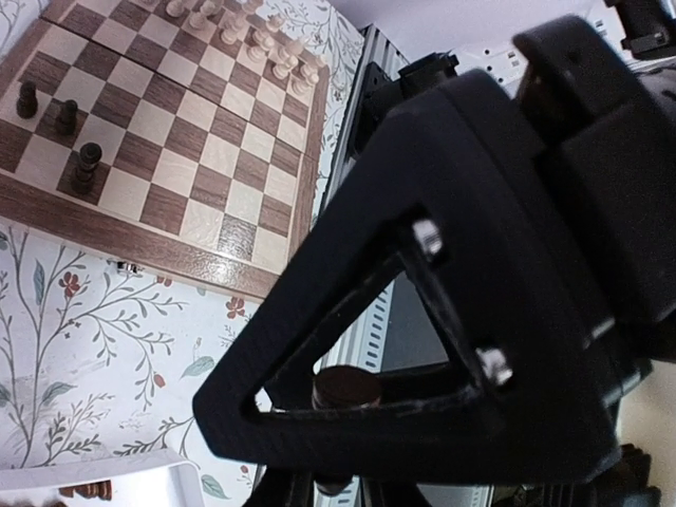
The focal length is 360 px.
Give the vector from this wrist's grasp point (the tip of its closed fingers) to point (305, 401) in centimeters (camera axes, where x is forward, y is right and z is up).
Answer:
(1.5, -1.0, 0.2)

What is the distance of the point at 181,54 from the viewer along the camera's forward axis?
0.829 feet

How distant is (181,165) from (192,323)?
118 mm

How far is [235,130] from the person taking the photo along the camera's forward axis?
11.08 inches

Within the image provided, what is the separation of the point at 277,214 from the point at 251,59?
15.6cm

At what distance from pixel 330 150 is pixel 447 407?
0.37m

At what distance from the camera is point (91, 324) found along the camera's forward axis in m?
0.20

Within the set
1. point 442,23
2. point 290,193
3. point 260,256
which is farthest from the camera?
point 442,23

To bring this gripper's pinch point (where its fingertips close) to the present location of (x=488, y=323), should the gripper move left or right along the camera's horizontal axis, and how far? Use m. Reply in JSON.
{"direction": "right", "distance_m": 0.020}

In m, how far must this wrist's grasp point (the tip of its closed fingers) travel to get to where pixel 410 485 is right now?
0.04

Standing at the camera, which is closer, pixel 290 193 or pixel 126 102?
pixel 126 102

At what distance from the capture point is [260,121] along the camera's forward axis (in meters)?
0.30

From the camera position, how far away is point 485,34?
0.54m

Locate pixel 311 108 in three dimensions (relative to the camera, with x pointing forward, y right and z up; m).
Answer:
(0.355, -0.025, 0.145)

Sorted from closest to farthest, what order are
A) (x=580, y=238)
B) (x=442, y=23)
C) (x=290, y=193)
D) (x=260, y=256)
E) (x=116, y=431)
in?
(x=580, y=238) < (x=116, y=431) < (x=260, y=256) < (x=290, y=193) < (x=442, y=23)

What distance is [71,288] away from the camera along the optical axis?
0.632 feet

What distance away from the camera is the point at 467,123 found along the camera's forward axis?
45 millimetres

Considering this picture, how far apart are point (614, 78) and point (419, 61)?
0.40 metres

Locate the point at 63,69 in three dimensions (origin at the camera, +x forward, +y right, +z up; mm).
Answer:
(180, -189, 125)

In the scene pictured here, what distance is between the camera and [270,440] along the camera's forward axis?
6.4cm

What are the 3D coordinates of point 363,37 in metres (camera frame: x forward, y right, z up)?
(0.533, 0.048, 0.353)

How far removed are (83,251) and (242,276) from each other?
0.12 m

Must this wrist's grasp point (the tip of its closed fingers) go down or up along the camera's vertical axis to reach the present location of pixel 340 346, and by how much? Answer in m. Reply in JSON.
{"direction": "down", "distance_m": 0.047}

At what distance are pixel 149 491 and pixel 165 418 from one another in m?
0.06

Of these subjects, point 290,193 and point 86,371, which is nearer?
point 86,371

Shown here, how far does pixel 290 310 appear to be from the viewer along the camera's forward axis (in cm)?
6.2
